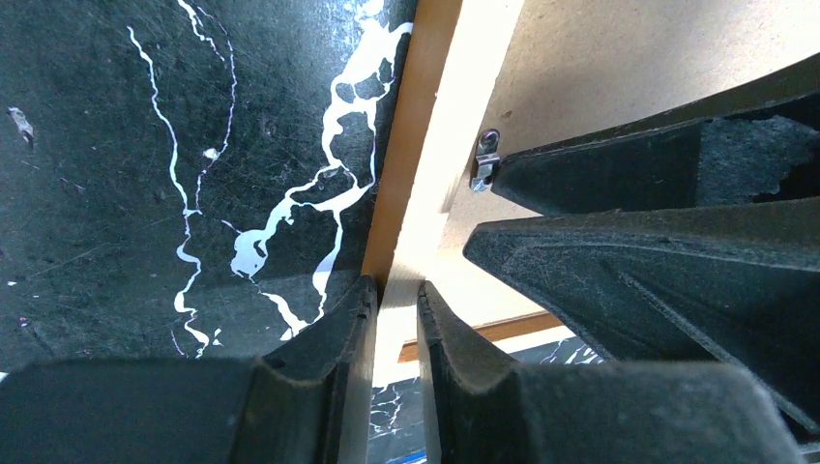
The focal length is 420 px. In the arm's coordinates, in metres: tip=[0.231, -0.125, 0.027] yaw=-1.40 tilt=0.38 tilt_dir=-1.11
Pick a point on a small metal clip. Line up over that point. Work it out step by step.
Small metal clip: at (487, 159)
Where the gripper would land: (395, 285)
Offset right in the image: about 0.032 m
Offset up in the image: about 0.043 m
Image right, in the arm's axes = (cos(yaw), sin(yaw)) = (cos(-1.40), sin(-1.40)) = (0.170, -0.985)
Image up, in the arm's axes = (-sin(yaw), cos(yaw)) = (0.985, 0.170)
Move = offset right * image right + offset up * image up = 0.032 * (0.170, -0.985) + 0.043 * (0.985, 0.170) = (0.048, -0.024) m
New position = tip + move = (0.231, -0.125) + (0.048, -0.024) = (0.279, -0.149) m
Distance to move = sqrt(0.048^2 + (-0.024)^2) = 0.054 m
Already lined up (within 0.02 m)? 0.054 >= 0.02, so no
